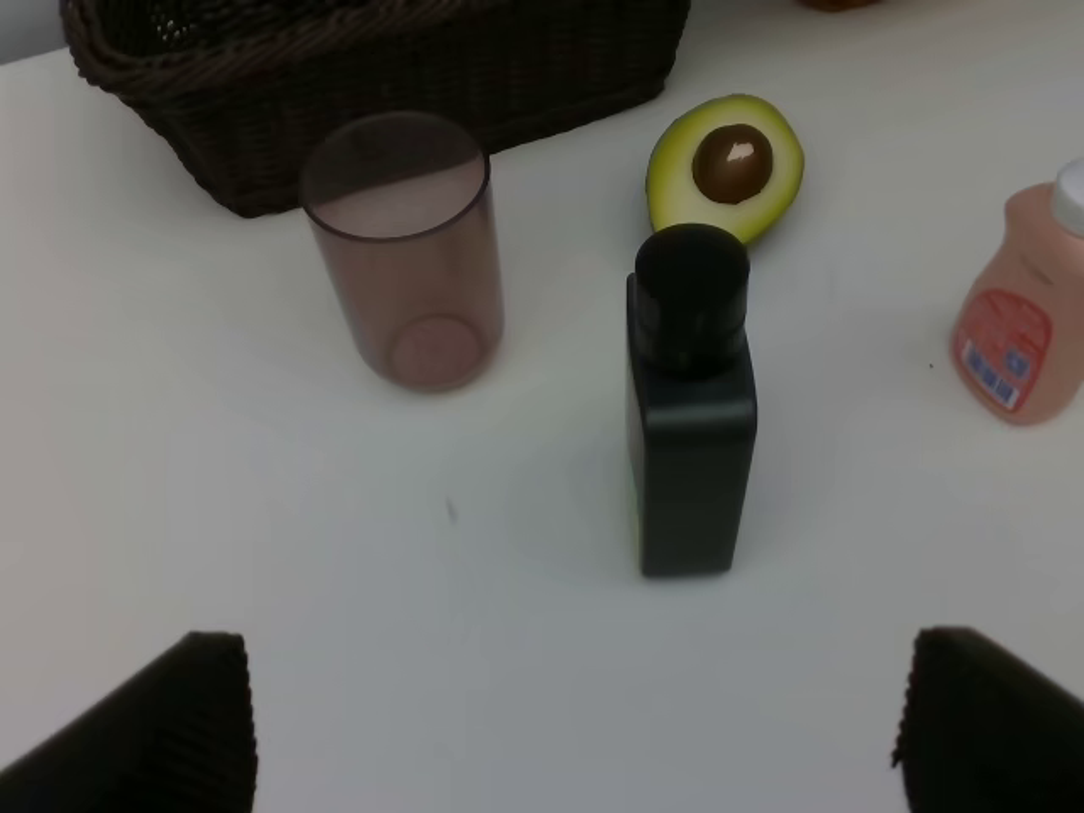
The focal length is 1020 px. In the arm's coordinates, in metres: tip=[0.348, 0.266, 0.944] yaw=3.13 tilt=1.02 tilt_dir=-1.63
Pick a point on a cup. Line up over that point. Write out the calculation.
Cup: pixel (403, 253)
Going straight down, the gripper lands: below the picture
Offset right in the picture ≈ -0.040 m
Offset up in the picture ≈ 0.198 m
Picture right, in the arm's axes = (cos(yaw), sin(yaw)) = (cos(3.13), sin(3.13)) = (-1.000, 0.012)
Picture up, in the arm's axes = (-sin(yaw), cos(yaw)) = (-0.012, -1.000)
Move = offset right × picture right + offset up × picture up = -0.040 × (-1.000, 0.012) + 0.198 × (-0.012, -1.000) = (0.038, -0.198) m
New position = tip + move = (0.348, 0.266) + (0.038, -0.198) = (0.386, 0.068) m
Length of the move = √(0.038² + (-0.198)²) = 0.202 m
Lined up to begin with (within 0.02 m)? 0.202 ≥ 0.02, so no
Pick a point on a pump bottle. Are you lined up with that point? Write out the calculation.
Pump bottle: pixel (690, 409)
Going straight down, the gripper lands: below the picture
Offset right in the picture ≈ 0.048 m
Offset up in the picture ≈ 0.124 m
Picture right, in the arm's axes = (cos(yaw), sin(yaw)) = (cos(3.13), sin(3.13)) = (-1.000, 0.012)
Picture up, in the arm's axes = (-sin(yaw), cos(yaw)) = (-0.012, -1.000)
Move = offset right × picture right + offset up × picture up = 0.048 × (-1.000, 0.012) + 0.124 × (-0.012, -1.000) = (-0.049, -0.123) m
New position = tip + move = (0.348, 0.266) + (-0.049, -0.123) = (0.299, 0.143) m
Length of the move = √((-0.049)² + (-0.123)²) = 0.132 m
Lined up (within 0.02 m)? 0.132 ≥ 0.02, so no
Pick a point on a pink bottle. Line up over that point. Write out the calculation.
Pink bottle: pixel (1025, 312)
Going straight down, the gripper lands: below the picture
Offset right in the picture ≈ 0.184 m
Offset up in the picture ≈ 0.199 m
Picture right, in the arm's axes = (cos(yaw), sin(yaw)) = (cos(3.13), sin(3.13)) = (-1.000, 0.012)
Picture up, in the arm's axes = (-sin(yaw), cos(yaw)) = (-0.012, -1.000)
Move = offset right × picture right + offset up × picture up = 0.184 × (-1.000, 0.012) + 0.199 × (-0.012, -1.000) = (-0.186, -0.197) m
New position = tip + move = (0.348, 0.266) + (-0.186, -0.197) = (0.162, 0.069) m
Length of the move = √((-0.186)² + (-0.197)²) = 0.271 m
Lined up to begin with (within 0.02 m)? 0.271 ≥ 0.02, so no
